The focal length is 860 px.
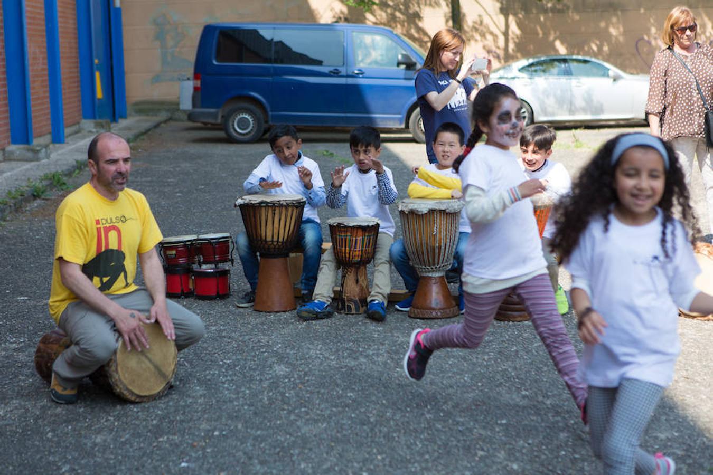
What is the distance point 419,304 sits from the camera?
210 inches

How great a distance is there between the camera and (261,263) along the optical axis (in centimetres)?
552

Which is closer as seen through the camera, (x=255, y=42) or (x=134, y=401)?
(x=134, y=401)

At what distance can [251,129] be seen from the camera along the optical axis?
48.1ft

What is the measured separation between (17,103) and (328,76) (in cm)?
510

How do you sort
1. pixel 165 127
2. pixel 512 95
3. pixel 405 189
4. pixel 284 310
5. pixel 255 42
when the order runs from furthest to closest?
pixel 165 127, pixel 255 42, pixel 405 189, pixel 284 310, pixel 512 95

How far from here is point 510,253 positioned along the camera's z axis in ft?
11.9

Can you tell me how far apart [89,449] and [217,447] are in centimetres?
51

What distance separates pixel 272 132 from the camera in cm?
569

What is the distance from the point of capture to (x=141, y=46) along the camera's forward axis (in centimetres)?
1917

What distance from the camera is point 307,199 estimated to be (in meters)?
5.72

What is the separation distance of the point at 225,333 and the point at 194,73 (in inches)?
406

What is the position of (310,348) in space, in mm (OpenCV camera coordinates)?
(-249, 604, 4711)

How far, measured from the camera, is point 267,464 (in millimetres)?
3322

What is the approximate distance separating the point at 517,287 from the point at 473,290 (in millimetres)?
186

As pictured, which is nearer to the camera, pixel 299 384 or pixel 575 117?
pixel 299 384

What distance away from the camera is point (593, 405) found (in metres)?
2.93

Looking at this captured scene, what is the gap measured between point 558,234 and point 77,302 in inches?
87.4

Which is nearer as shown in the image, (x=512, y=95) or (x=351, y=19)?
(x=512, y=95)

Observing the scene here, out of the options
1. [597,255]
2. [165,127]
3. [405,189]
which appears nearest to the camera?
[597,255]

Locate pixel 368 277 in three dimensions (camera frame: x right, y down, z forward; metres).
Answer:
(0.08, 0.28, 5.94)

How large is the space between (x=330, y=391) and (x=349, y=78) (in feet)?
35.5

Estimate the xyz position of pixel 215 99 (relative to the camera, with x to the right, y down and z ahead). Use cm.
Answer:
(-237, -232, 1451)
